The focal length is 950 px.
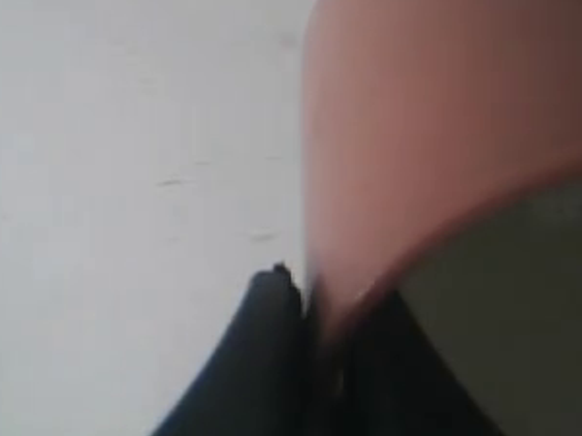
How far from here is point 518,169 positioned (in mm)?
89

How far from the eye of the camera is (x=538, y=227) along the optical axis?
15.3 cm

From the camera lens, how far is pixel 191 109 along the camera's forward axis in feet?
1.14

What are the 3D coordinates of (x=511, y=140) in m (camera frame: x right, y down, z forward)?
(0.021, -0.007, 0.092)

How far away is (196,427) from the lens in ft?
0.28

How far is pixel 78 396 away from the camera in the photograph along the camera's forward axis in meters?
0.36

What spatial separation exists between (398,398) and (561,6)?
0.151 feet

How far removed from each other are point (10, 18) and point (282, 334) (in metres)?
0.28

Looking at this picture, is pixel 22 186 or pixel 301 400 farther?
pixel 22 186

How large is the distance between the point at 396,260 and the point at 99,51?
0.883ft

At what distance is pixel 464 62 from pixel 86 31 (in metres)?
0.26

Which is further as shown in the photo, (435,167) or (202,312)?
(202,312)

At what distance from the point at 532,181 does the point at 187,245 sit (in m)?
0.27

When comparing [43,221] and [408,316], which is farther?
[43,221]

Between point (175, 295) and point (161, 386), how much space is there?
1.31 inches

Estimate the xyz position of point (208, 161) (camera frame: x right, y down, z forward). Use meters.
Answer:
(-0.030, -0.021, 0.350)

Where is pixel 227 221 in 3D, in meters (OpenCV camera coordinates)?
(-0.023, 0.001, 0.353)

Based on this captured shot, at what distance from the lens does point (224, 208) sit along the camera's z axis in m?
0.35

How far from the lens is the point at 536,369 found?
5.96 inches

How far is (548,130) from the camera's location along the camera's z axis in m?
0.09

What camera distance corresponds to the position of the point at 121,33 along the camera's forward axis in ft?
1.12
